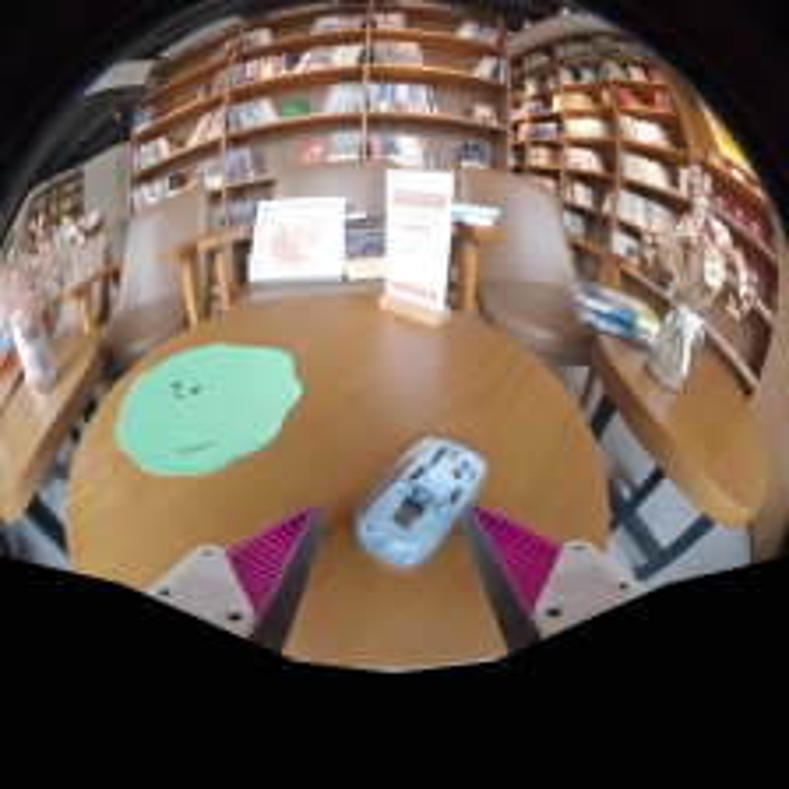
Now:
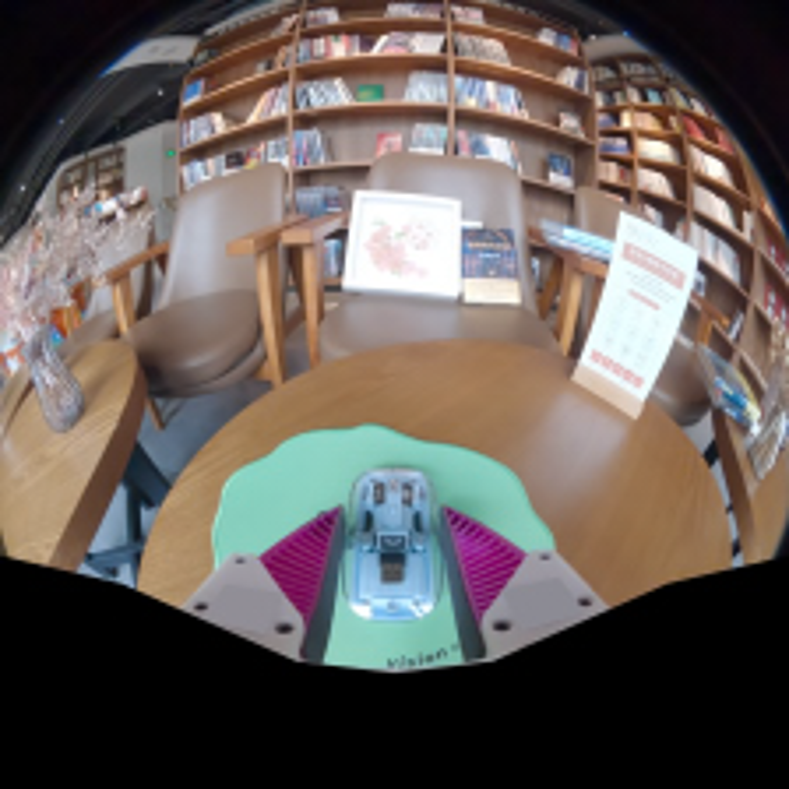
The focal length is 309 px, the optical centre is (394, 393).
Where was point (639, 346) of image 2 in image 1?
[422, 266]
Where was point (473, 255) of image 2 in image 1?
[356, 241]
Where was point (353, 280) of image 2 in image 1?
[258, 273]
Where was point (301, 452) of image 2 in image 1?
[176, 361]
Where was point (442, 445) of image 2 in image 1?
[253, 347]
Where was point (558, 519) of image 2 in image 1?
[313, 379]
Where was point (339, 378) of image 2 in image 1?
[210, 325]
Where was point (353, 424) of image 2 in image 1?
[208, 345]
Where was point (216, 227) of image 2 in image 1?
[157, 243]
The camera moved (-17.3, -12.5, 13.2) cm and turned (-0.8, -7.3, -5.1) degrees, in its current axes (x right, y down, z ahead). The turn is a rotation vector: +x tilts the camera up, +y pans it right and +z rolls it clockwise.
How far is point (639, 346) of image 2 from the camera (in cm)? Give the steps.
Match in image 1: (422, 266)
Lens distortion: too large to triangulate
Depth by eye: about 26.6 cm
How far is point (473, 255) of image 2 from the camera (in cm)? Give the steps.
Match in image 1: (356, 241)
Lens distortion: too large to triangulate
Depth by eye: about 73.1 cm
